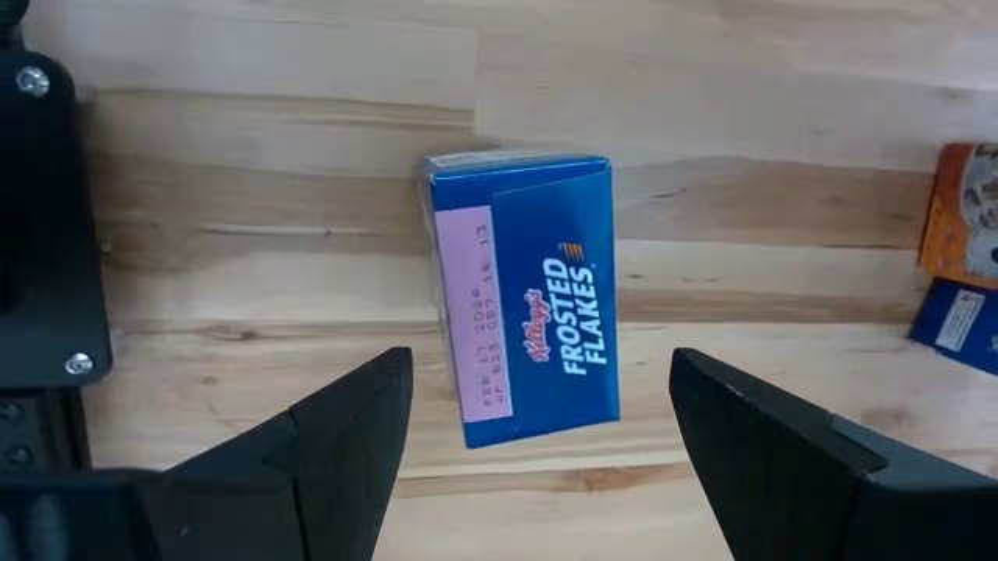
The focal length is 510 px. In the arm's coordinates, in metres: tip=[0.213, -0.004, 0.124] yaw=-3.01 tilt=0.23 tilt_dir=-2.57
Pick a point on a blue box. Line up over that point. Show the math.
Blue box: pixel (518, 203)
Spot straight below the gripper: (527, 341)
Offset right in the picture ≈ -0.002 m
Offset up in the picture ≈ 0.035 m
Picture right, in the arm's axes = (cos(yaw), sin(yaw)) = (cos(-3.01), sin(-3.01)) = (-0.991, -0.131)
Picture up, in the arm's axes = (-sin(yaw), cos(yaw)) = (0.131, -0.991)
Move = offset right × picture right + offset up × picture up = -0.002 × (-0.991, -0.131) + 0.035 × (0.131, -0.991) = (0.007, -0.034) m
Goal = tip + move = (0.213, -0.004) + (0.007, -0.034) = (0.220, -0.038) m
Length of the move = √(0.007² + (-0.034)²) = 0.035 m
Lined up already (within 0.02 m)? 0.035 ≥ 0.02, so no
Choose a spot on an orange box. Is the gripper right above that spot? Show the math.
Orange box: pixel (958, 256)
Spot straight below the gripper: (527, 341)
Offset right in the picture ≈ 0.262 m
Offset up in the picture ≈ -0.007 m, ignoring height (the point only appears above the landing spot because of the viewpoint)
Picture right, in the arm's axes = (cos(yaw), sin(yaw)) = (cos(-3.01), sin(-3.01)) = (-0.991, -0.131)
Picture up, in the arm's axes = (-sin(yaw), cos(yaw)) = (0.131, -0.991)
Move = offset right × picture right + offset up × picture up = 0.262 × (-0.991, -0.131) + (-0.007) × (0.131, -0.991) = (-0.261, -0.027) m
Goal = tip + move = (0.213, -0.004) + (-0.261, -0.027) = (-0.048, -0.031) m
Length of the move = √((-0.261)² + (-0.027)²) = 0.262 m
Lined up (within 0.02 m)? 0.262 ≥ 0.02, so no
